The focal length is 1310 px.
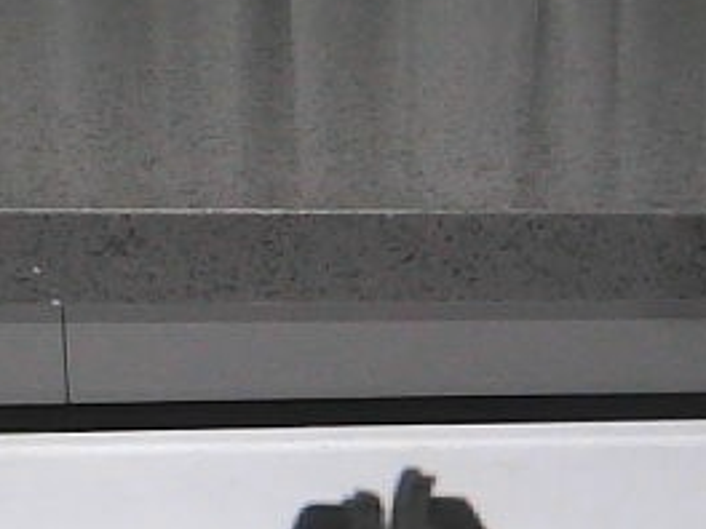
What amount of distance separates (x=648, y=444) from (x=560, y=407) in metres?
0.043

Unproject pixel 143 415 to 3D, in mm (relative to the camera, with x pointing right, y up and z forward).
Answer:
(-87, -63, 545)

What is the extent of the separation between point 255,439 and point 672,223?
0.615ft

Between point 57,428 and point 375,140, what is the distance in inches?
7.53

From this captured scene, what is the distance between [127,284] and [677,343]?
228 mm

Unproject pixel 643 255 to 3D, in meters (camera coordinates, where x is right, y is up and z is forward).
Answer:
(0.115, 0.004, 0.516)

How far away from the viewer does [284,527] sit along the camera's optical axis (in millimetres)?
471

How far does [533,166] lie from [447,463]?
0.136m

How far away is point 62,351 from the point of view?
528 millimetres

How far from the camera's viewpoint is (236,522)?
1.550ft

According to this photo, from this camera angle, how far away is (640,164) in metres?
0.573

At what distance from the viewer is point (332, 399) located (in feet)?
1.806

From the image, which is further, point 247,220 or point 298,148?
point 298,148

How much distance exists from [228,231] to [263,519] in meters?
0.109

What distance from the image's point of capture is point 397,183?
536mm

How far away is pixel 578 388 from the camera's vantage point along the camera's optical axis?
0.553 meters

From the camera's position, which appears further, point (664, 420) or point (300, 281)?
point (664, 420)

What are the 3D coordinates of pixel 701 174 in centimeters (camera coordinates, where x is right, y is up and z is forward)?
(14.9, 3.8, 55.8)

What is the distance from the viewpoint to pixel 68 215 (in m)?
0.494

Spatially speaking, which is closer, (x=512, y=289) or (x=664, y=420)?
(x=512, y=289)

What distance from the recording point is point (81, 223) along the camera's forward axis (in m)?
0.495
